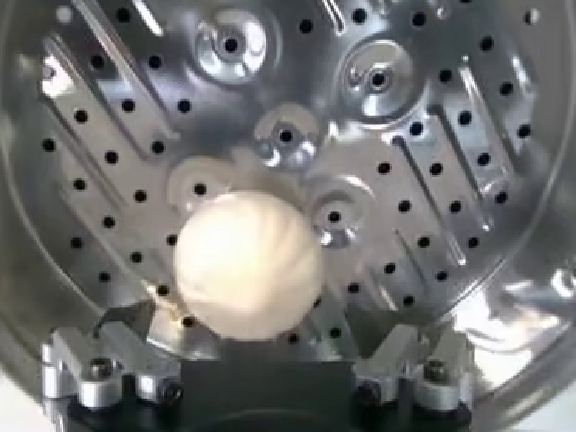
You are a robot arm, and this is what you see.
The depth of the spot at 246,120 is 0.25 m.
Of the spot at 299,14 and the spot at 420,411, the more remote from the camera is the spot at 299,14.
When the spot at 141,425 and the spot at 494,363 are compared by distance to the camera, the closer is the spot at 141,425.
